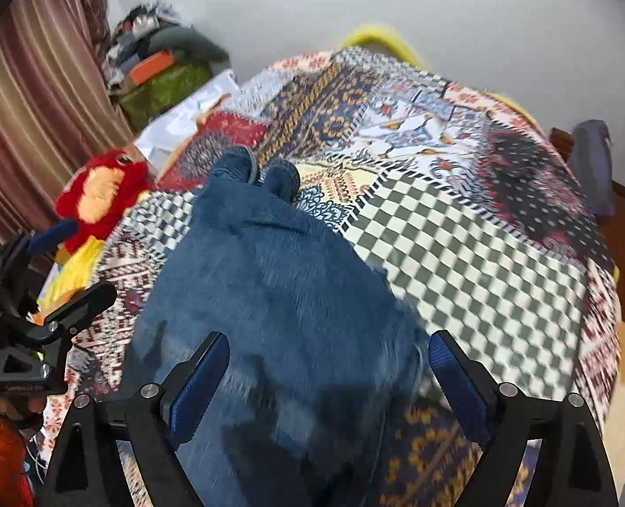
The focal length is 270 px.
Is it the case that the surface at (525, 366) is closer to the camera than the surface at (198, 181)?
yes

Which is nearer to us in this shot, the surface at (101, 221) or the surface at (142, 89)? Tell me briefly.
The nearer one is the surface at (101, 221).

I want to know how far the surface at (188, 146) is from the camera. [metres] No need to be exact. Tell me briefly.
Depth: 0.49 m.

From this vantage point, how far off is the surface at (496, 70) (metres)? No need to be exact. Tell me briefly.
Maybe 0.80 m.

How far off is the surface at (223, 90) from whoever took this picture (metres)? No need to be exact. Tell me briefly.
About 0.73 m.

